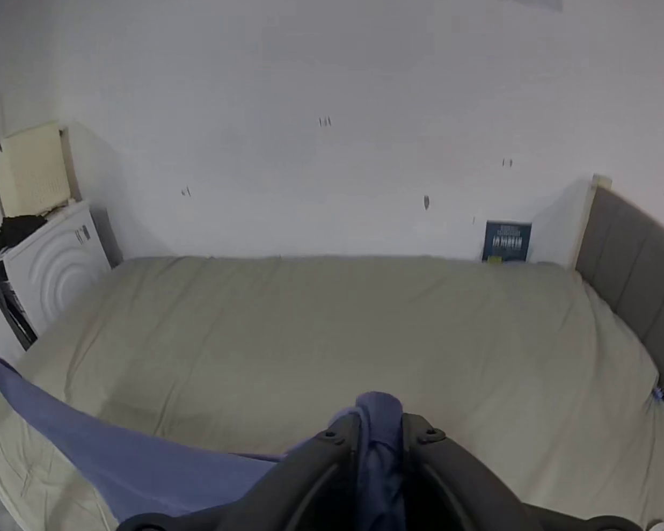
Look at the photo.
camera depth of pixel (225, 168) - 114cm
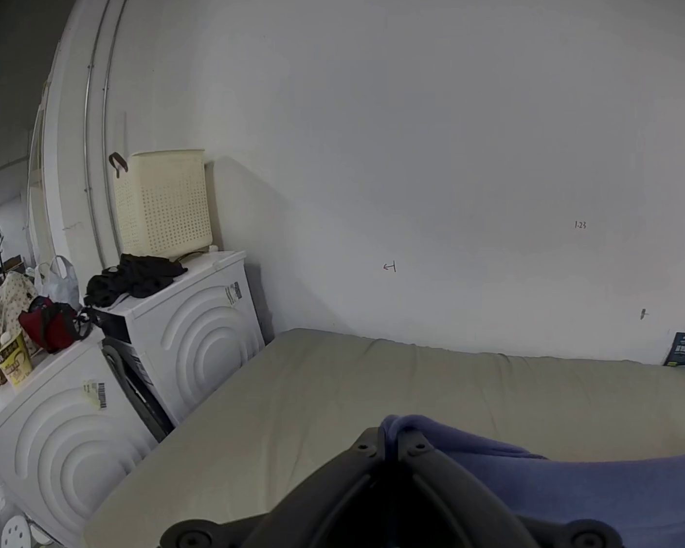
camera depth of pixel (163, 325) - 78cm
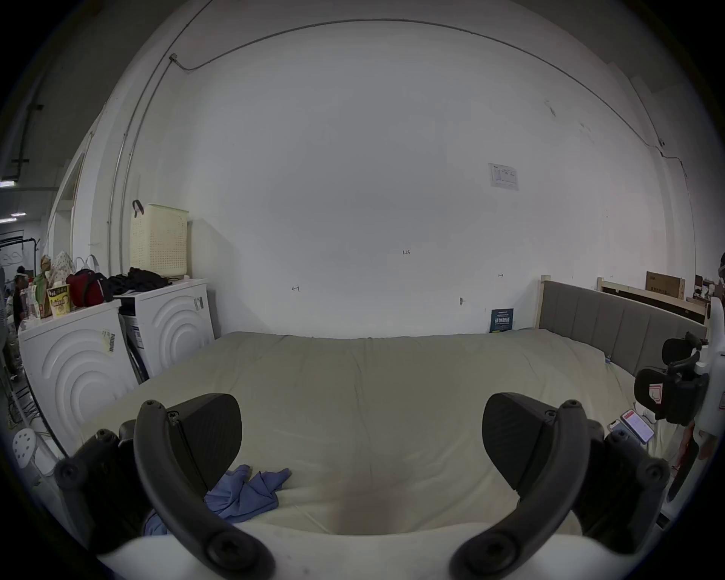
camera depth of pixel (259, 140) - 110cm
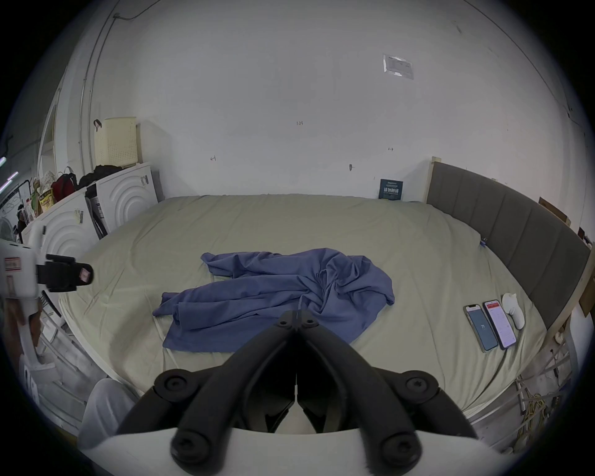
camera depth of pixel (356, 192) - 116cm
